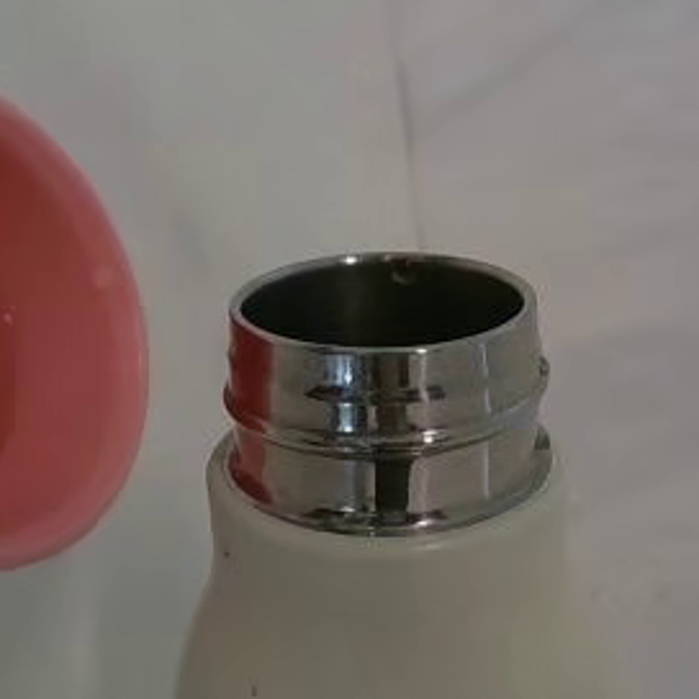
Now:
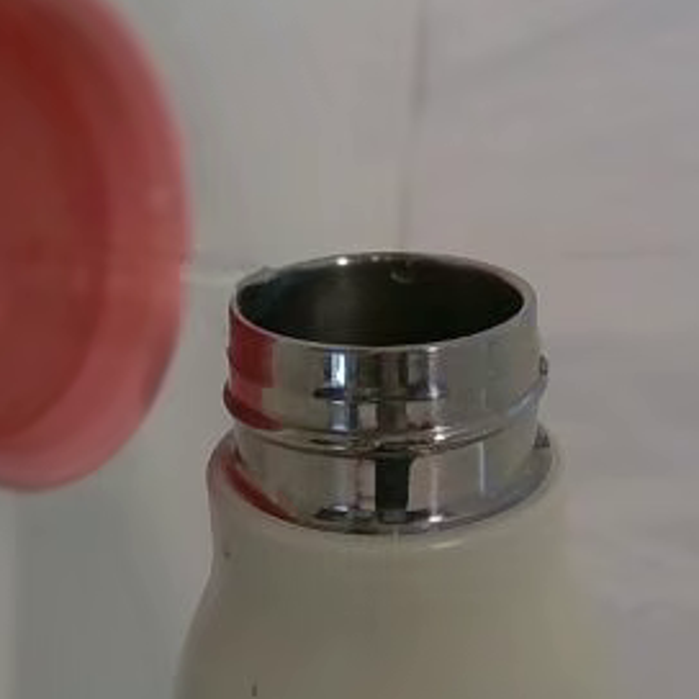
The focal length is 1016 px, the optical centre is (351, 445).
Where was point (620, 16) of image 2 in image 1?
[582, 17]
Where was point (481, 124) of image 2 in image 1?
[472, 153]
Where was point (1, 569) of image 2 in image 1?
[63, 671]
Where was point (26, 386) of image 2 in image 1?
[10, 479]
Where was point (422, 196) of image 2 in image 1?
[431, 235]
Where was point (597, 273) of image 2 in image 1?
[617, 269]
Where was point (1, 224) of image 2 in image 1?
out of view
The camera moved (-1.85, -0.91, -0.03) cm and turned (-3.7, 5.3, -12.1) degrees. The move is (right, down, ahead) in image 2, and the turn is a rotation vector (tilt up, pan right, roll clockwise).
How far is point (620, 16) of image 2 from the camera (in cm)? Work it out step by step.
Match in image 1: (582, 17)
Lens distortion: small
With the camera's turn undone = (582, 17) rotated by (3.7, -5.3, 12.1) degrees = (582, -3)
Shift in x = 582 − 620 = -38 px
Pixels from centre = 582 − 351 = 231 px
Depth = (focal length × move right − pixels from centre × move ahead) / shift = (1016 × (-1.85) − 231 × (-0.03)) / (-38) = (-1879.6 − (-6.93)) / (-38) = -1872.67 / (-38) = 49.3 cm
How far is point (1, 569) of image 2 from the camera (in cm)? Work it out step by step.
Match in image 1: (63, 671)
Lens distortion: small
With the camera's turn undone = (63, 671) rotated by (3.7, -5.3, 12.1) degrees = (-73, 533)
Shift in x = -73 − 1 = -74 px
Pixels from centre = -73 − 351 = -424 px
Depth = (focal length × move right − pixels from centre × move ahead) / shift = (1016 × (-1.85) − (-424) × (-0.03)) / (-74) = (-1879.6 − 12.72) / (-74) = -1892.32 / (-74) = 25.6 cm
